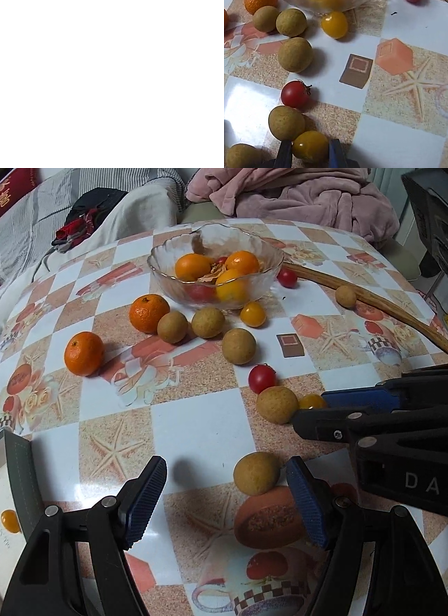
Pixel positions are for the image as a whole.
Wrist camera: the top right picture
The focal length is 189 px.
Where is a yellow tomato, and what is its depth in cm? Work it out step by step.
Position in the image: (310, 146)
Edge pixels: (310, 130), (310, 163)
Apparent span = 163 - 130 = 33 px
Physical span ≈ 2.1 cm
Distance = focal length · physical span / apparent span = 189 · 2.1 / 33 = 12.0 cm
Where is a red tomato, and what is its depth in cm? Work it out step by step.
Position in the image: (295, 93)
Edge pixels: (282, 89), (309, 98)
Apparent span = √((309 - 282)² + (98 - 89)²) = 28 px
Physical span ≈ 2.1 cm
Distance = focal length · physical span / apparent span = 189 · 2.1 / 28 = 14.2 cm
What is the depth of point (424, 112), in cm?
11.4
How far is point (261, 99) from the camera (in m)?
0.158
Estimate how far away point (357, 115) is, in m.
0.129
